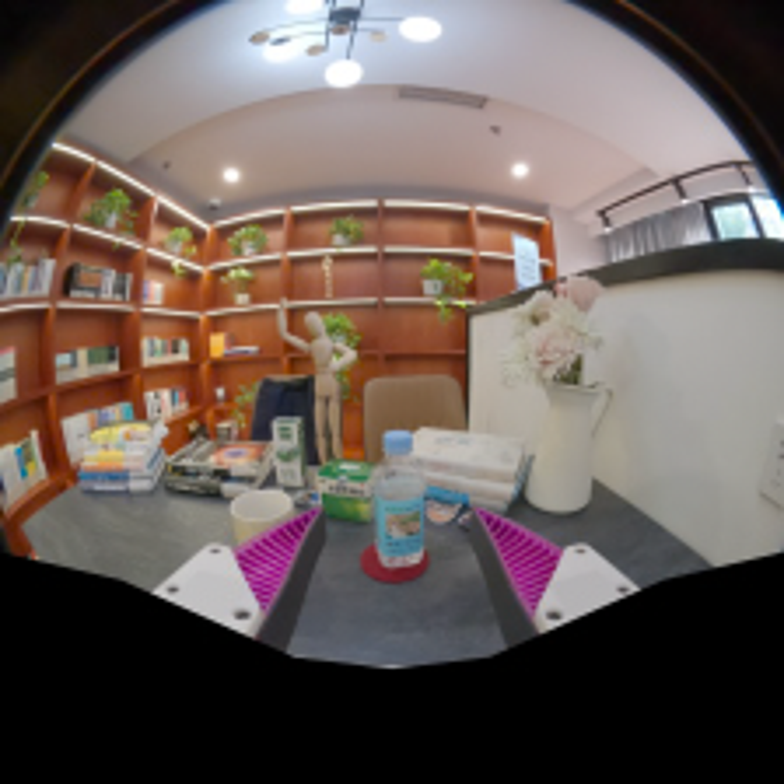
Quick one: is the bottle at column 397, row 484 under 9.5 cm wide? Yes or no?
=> Yes.
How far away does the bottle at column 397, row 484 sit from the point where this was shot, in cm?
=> Around 30.2 cm.
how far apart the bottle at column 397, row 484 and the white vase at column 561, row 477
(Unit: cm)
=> Around 28.0 cm.
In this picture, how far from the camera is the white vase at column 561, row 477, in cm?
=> Around 40.9 cm.
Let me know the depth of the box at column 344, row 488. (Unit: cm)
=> Around 43.5 cm.
